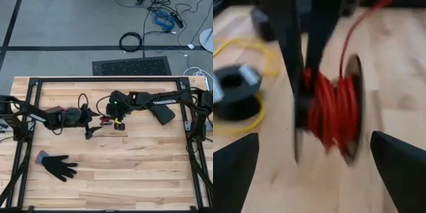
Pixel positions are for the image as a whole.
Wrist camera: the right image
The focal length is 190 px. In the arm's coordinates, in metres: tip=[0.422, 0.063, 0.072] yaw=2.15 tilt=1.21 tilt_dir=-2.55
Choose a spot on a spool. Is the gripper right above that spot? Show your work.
Spool: pixel (336, 112)
Where the gripper would land: (316, 141)
Gap right in the picture ≈ 0.011 m
Gap up in the picture ≈ 0.008 m
Picture right, in the arm's axes = (cos(yaw), sin(yaw)) = (cos(2.15), sin(2.15)) = (-0.547, 0.837)
Picture up, in the arm's axes = (-sin(yaw), cos(yaw)) = (-0.837, -0.547)
Move = gap right × picture right + gap up × picture up = 0.011 × (-0.547, 0.837) + 0.008 × (-0.837, -0.547) = (-0.013, 0.005) m
Goal = tip + move = (0.422, 0.063) + (-0.013, 0.005) = (0.409, 0.068) m
Length of the move = √((-0.013)² + 0.005²) = 0.014 m
Lined up (within 0.02 m)? 0.014 < 0.02, so yes
